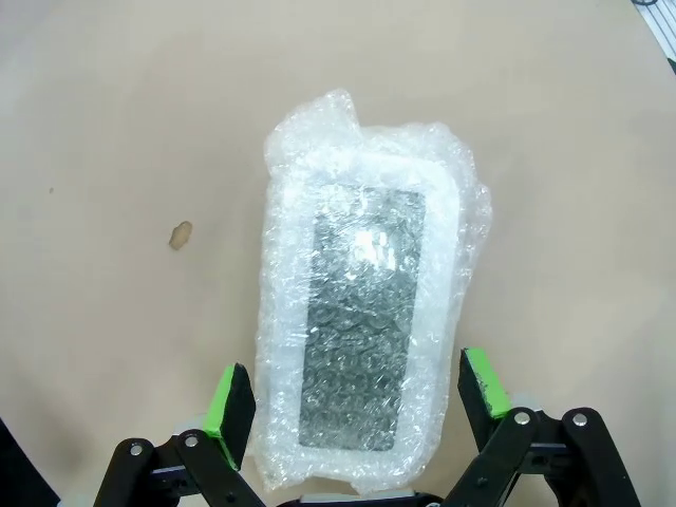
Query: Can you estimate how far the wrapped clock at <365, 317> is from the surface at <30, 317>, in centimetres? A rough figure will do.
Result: About 22 centimetres
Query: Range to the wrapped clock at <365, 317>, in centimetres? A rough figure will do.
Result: About 14 centimetres
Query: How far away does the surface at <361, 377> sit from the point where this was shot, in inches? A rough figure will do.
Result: About 6 inches
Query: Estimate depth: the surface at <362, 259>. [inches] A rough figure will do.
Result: About 6 inches
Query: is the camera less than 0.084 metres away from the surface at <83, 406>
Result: Nope
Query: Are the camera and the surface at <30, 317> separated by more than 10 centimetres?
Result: Yep
